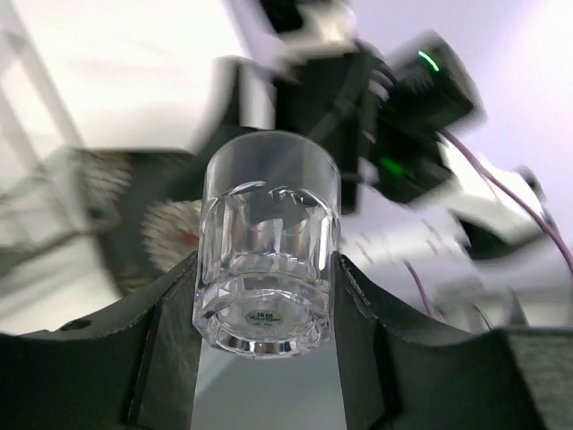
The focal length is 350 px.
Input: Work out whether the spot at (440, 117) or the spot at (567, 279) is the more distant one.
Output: the spot at (567, 279)
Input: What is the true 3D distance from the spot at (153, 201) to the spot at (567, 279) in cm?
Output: 83.3 centimetres
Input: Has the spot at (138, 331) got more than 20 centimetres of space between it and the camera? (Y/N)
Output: N
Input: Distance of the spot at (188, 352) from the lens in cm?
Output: 11.3 centimetres
